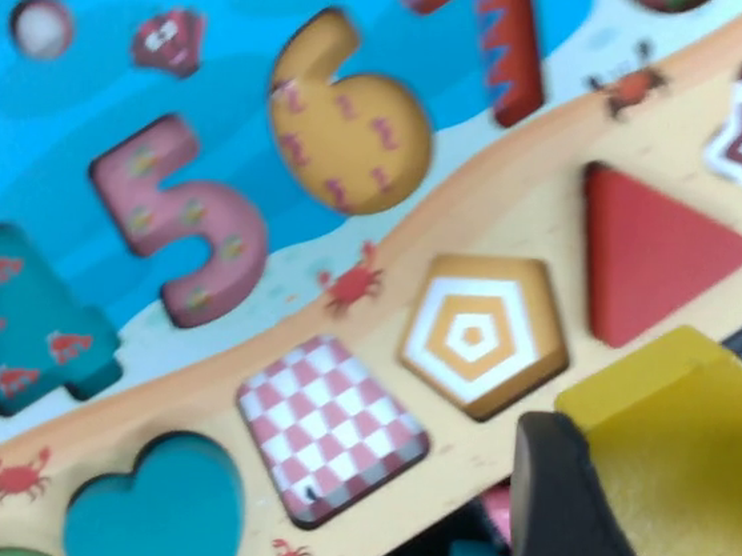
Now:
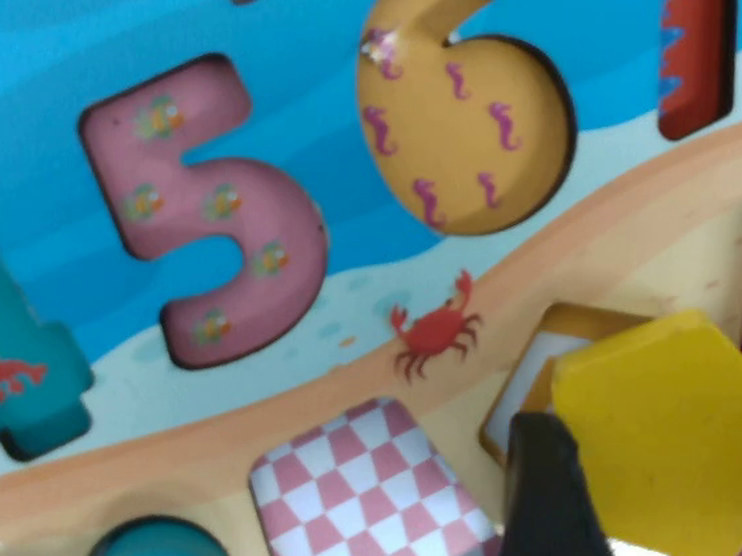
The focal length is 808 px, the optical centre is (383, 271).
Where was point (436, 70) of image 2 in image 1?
[327, 102]
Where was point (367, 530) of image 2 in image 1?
[329, 432]
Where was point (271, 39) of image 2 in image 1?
[208, 97]
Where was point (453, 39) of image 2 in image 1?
[334, 80]
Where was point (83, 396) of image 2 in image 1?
[115, 353]
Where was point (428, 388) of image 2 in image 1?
[353, 325]
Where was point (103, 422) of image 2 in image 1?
[130, 369]
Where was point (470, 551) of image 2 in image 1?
[408, 442]
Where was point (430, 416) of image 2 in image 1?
[359, 345]
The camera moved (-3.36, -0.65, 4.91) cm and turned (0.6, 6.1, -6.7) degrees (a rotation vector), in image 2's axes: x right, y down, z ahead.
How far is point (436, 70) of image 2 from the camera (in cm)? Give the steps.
Same point in image 1: (327, 102)
Lens distortion: small
Without the rotation = (327, 102) rotated by (-0.6, -6.1, 6.7) degrees = (260, 98)
Shift in x = 260 - 436 = -176 px
Pixels from centre = 260 - 383 = -123 px
Depth = (focal length * move right - pixels from centre * move ahead) / shift = (808 * (-3.36) - (-123) * 4.91) / (-176) = (-2714.88 - (-603.93)) / (-176) = -2110.95 / (-176) = 12.0 cm
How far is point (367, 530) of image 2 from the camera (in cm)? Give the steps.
Same point in image 1: (329, 432)
Lens distortion: small
Without the rotation = (329, 432) rotated by (-0.6, -6.1, 6.7) degrees = (222, 431)
Shift in x = 222 - 367 = -145 px
Pixels from centre = 222 - 383 = -161 px
Depth = (focal length * move right - pixels from centre * move ahead) / shift = (808 * (-3.36) - (-161) * 4.91) / (-145) = (-2714.88 - (-790.51)) / (-145) = -1924.37 / (-145) = 13.3 cm
